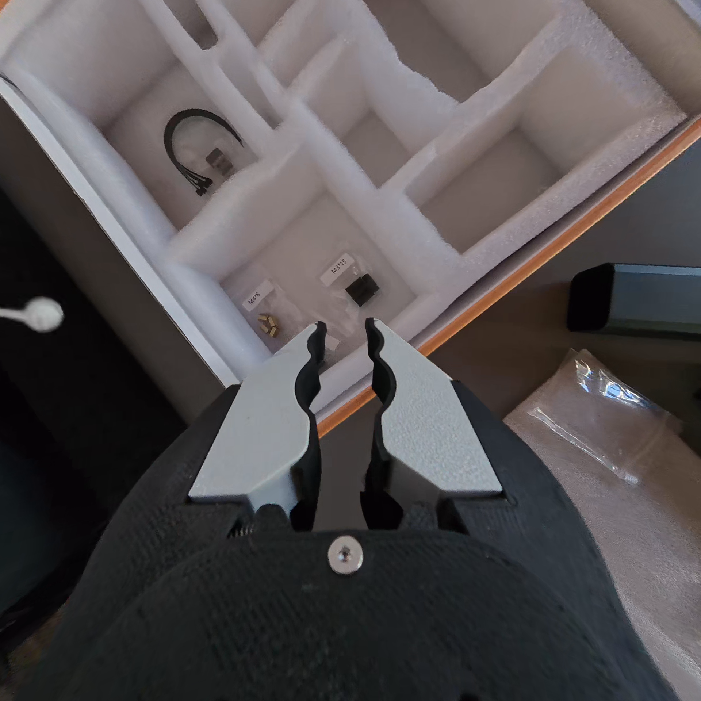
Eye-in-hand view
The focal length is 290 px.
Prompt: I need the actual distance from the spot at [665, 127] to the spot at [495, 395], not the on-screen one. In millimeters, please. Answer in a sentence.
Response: The real-world distance between the spot at [665, 127] and the spot at [495, 395] is approximately 176 mm.

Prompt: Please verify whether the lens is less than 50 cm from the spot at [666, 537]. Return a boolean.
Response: True

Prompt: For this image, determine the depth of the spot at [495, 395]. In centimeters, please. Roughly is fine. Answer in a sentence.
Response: From where the picture was taken, the spot at [495, 395] is about 23 cm away.

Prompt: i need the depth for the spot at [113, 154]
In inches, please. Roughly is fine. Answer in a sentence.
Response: From the lens, the spot at [113, 154] is about 9 in away.

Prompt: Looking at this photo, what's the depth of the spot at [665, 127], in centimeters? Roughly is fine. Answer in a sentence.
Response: The spot at [665, 127] has a depth from the camera of 15 cm.

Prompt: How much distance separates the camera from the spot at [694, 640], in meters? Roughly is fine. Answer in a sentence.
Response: The z-distance from the camera to the spot at [694, 640] is 0.22 m.

